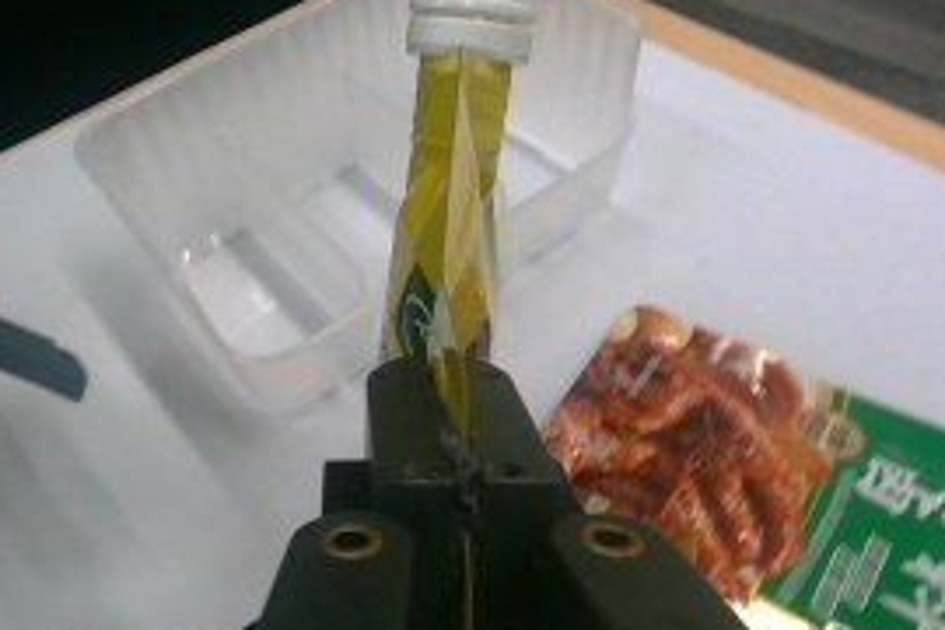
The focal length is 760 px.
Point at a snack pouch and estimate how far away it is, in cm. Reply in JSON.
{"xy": [869, 526], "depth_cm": 26.6}
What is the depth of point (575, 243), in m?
0.382
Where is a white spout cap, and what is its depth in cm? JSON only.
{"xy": [474, 5], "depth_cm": 10.8}
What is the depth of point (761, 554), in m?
0.266
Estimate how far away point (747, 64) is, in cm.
48.5
